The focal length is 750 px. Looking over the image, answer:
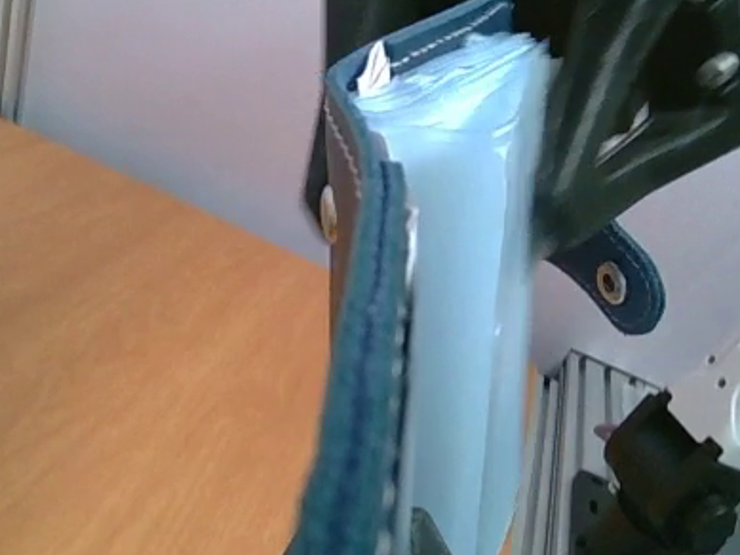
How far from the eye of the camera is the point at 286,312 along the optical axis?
0.71m

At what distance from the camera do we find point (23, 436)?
1.585ft

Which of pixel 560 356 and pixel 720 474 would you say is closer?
pixel 720 474

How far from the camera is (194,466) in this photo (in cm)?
51.0

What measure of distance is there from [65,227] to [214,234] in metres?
0.15

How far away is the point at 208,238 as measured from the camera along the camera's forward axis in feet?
2.55

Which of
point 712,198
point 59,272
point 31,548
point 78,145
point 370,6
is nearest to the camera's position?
point 370,6

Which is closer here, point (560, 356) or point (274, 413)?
point (274, 413)

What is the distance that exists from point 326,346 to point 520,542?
24.1 cm

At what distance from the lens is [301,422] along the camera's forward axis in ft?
1.92

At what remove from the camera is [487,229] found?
0.12m

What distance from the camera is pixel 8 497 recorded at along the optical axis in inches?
17.37

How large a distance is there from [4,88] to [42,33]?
0.08 m

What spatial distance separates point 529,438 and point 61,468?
39.9 cm

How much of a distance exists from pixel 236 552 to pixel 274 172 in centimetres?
46.1

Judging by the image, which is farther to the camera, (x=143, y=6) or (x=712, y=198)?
(x=143, y=6)

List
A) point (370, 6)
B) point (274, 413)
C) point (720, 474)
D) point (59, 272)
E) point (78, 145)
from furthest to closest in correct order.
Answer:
point (78, 145) → point (59, 272) → point (274, 413) → point (720, 474) → point (370, 6)

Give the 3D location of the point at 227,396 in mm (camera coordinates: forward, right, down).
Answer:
(581, -112, 93)

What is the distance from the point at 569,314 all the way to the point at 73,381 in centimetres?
51.4

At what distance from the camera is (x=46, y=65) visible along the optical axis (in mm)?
848

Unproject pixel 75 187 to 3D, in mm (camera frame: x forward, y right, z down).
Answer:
(774, -308, -94)

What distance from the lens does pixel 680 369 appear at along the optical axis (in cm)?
80.5

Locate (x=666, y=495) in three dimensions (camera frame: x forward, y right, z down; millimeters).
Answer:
(472, 189, 139)
